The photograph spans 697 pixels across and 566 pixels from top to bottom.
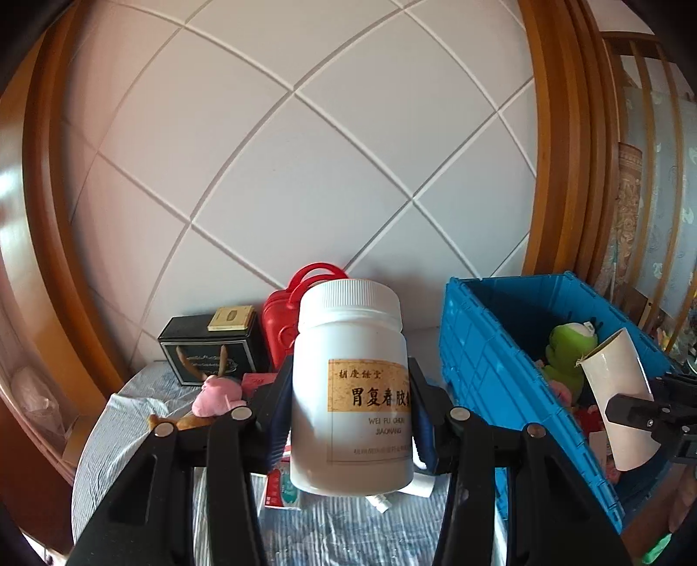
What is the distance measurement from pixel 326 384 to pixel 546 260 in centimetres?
95.0

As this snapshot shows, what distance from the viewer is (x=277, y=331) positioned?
598 millimetres

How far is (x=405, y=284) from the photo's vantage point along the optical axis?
0.806 m

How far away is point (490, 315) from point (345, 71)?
0.644 metres

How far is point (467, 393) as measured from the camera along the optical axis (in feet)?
1.520

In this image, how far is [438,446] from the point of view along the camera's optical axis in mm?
69

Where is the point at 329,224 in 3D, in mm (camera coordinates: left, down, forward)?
(46, -182, 680)

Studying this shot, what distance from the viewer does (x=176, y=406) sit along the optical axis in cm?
59.1

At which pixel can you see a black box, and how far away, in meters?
[209, 353], 0.612 meters

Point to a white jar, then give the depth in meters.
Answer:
[351,392], 0.086 meters

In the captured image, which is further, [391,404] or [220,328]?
[220,328]

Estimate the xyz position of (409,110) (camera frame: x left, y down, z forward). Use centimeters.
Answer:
(-16.2, -48.0, 56.8)

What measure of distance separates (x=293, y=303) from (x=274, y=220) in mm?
223

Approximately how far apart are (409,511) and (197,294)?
0.759 m

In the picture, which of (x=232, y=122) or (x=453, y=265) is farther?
(x=453, y=265)

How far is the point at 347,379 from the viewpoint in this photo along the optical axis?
0.088 metres

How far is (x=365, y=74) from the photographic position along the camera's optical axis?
0.504 metres

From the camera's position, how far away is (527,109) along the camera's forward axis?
22.81 inches

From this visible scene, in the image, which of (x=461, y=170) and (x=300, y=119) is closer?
(x=300, y=119)
